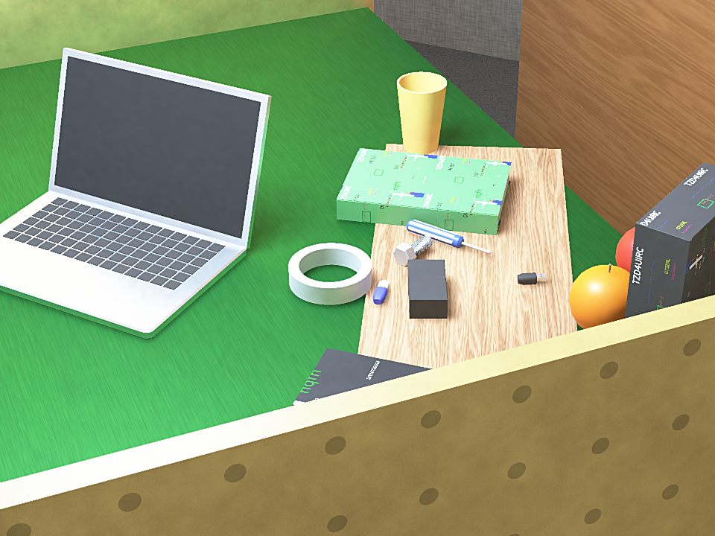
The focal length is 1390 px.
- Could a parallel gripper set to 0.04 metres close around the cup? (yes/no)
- no
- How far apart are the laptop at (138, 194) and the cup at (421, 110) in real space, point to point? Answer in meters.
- It's about 0.41 metres.
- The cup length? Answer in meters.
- around 0.11 metres
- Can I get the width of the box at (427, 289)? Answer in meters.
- 0.04 metres or so.
